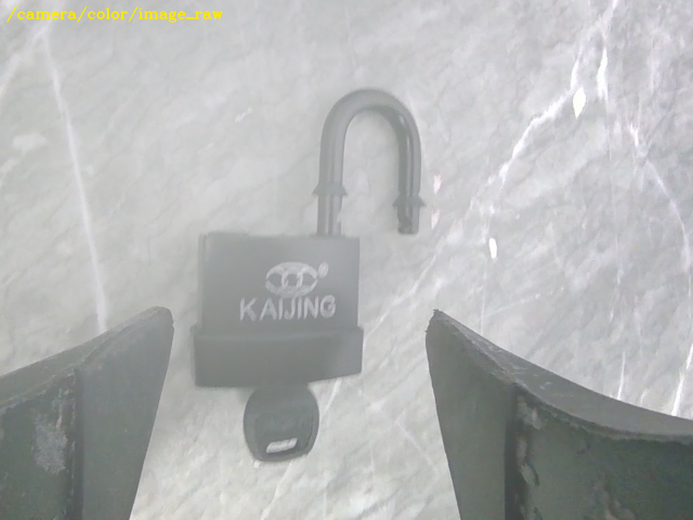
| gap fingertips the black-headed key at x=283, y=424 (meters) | 0.04 |
